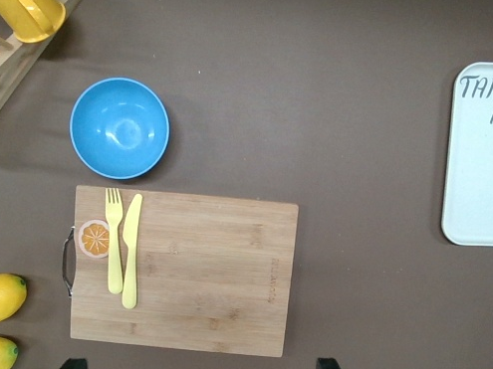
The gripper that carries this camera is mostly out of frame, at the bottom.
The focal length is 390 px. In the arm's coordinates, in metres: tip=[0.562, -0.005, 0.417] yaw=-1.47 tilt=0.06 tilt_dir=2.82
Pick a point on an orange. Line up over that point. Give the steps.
Orange: pixel (95, 231)
Going straight down, the gripper lands at: (227, 224)
Offset right in the picture ≈ -0.195 m
Offset up in the picture ≈ -0.006 m
Picture right, in the arm's axes = (cos(yaw), sin(yaw)) = (cos(-1.47), sin(-1.47)) = (0.101, -0.995)
Picture up, in the arm's axes = (-sin(yaw), cos(yaw)) = (0.995, 0.101)
Move = offset right × picture right + offset up × picture up = -0.195 × (0.101, -0.995) + (-0.006) × (0.995, 0.101) = (-0.026, 0.193) m
Target = tip + move = (0.562, -0.005) + (-0.026, 0.193) = (0.536, 0.188) m
Distance to move = √((-0.026)² + 0.193²) = 0.195 m
Already lined up (within 0.02 m)? 0.195 ≥ 0.02, so no
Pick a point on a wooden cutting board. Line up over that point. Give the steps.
Wooden cutting board: pixel (214, 254)
Going straight down, the gripper lands at: (227, 224)
Offset right in the picture ≈ -0.019 m
Offset up in the picture ≈ -0.043 m
Picture right, in the arm's axes = (cos(yaw), sin(yaw)) = (cos(-1.47), sin(-1.47)) = (0.101, -0.995)
Picture up, in the arm's axes = (-sin(yaw), cos(yaw)) = (0.995, 0.101)
Move = offset right × picture right + offset up × picture up = -0.019 × (0.101, -0.995) + (-0.043) × (0.995, 0.101) = (-0.045, 0.015) m
Target = tip + move = (0.562, -0.005) + (-0.045, 0.015) = (0.517, 0.010) m
Distance to move = √((-0.045)² + 0.015²) = 0.047 m
Already lined up (within 0.02 m)? 0.047 ≥ 0.02, so no
